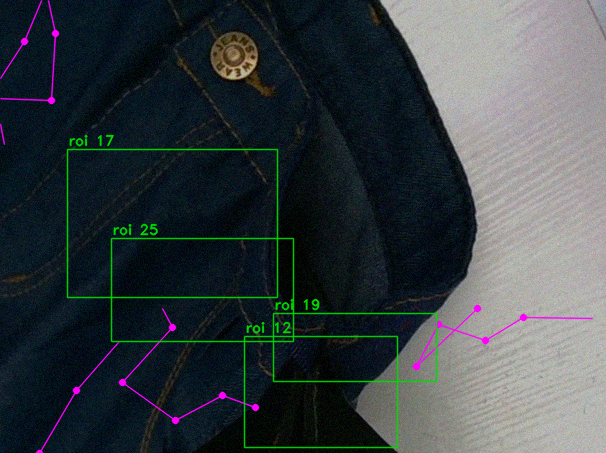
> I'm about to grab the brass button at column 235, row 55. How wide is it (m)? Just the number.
0.022
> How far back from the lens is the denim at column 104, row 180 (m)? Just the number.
0.252
